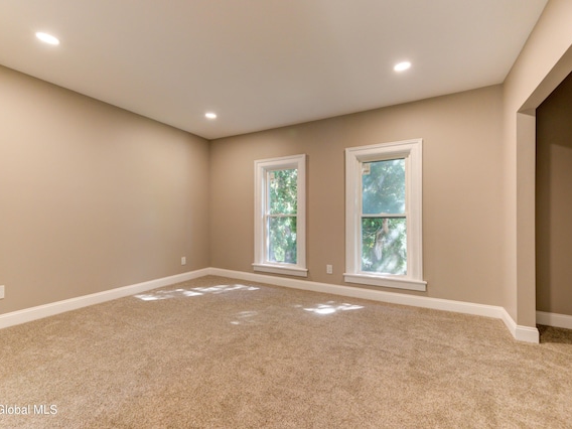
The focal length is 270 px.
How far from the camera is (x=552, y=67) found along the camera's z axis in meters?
1.78

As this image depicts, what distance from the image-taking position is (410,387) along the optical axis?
68.6 inches

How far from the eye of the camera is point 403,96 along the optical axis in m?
3.25

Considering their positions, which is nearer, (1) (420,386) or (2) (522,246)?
(1) (420,386)

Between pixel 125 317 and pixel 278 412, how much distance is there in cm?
216

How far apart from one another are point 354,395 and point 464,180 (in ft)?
8.73

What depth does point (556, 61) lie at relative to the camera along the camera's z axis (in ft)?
5.66

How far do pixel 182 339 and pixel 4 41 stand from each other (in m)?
2.93

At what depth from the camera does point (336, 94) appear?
3.18 meters

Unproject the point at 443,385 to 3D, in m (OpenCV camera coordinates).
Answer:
(1.02, 1.10, 1.77)

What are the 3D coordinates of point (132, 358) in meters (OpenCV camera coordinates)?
(-1.18, 1.10, 2.03)

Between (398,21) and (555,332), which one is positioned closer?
(398,21)

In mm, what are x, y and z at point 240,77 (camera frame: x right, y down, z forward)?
(-478, -1422, 2768)

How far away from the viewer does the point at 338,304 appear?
3.38 meters

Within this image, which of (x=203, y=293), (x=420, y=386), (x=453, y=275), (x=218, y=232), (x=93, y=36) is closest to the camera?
(x=420, y=386)

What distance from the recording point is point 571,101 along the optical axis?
2.66 m

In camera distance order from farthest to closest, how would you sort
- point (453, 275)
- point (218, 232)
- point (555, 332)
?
point (218, 232) → point (453, 275) → point (555, 332)

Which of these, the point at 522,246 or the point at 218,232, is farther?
the point at 218,232

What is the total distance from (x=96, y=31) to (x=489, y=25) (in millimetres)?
3027

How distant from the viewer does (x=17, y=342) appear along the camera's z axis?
2.22 metres

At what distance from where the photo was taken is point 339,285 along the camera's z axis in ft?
12.6

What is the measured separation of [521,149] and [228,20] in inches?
106

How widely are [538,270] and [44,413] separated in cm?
415
